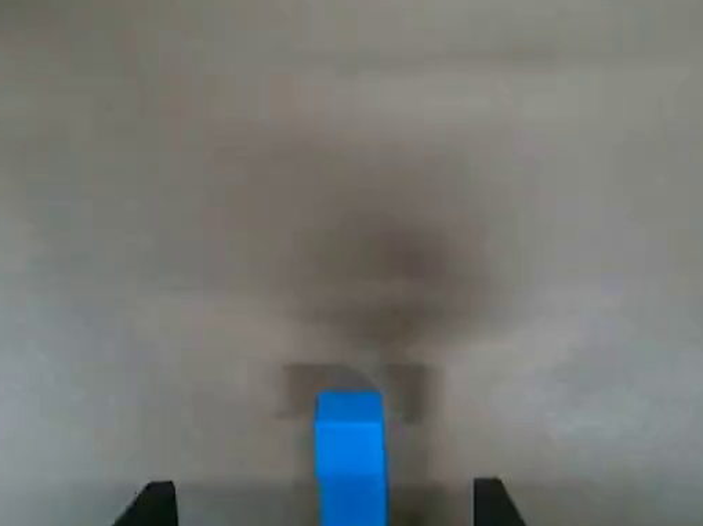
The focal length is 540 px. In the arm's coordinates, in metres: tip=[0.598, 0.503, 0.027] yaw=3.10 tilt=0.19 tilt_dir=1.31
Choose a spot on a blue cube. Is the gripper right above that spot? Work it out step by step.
Blue cube: at (351, 460)
Going straight down, the gripper lands at: (330, 485)
Offset right in the image ≈ 0.007 m
Offset up in the image ≈ 0.019 m
Image right, in the arm's axes = (cos(yaw), sin(yaw)) = (cos(3.10), sin(3.10)) = (-0.999, 0.042)
Image up, in the arm's axes = (-sin(yaw), cos(yaw)) = (-0.042, -0.999)
Move = offset right · image right + offset up · image up = 0.007 · (-0.999, 0.042) + 0.019 · (-0.042, -0.999) = (-0.008, -0.019) m
New position = tip + move = (0.598, 0.503) + (-0.008, -0.019) = (0.590, 0.484) m
Length of the move = √((-0.008)² + (-0.019)²) = 0.021 m
Lined up (within 0.02 m)? 0.021 ≥ 0.02, so no
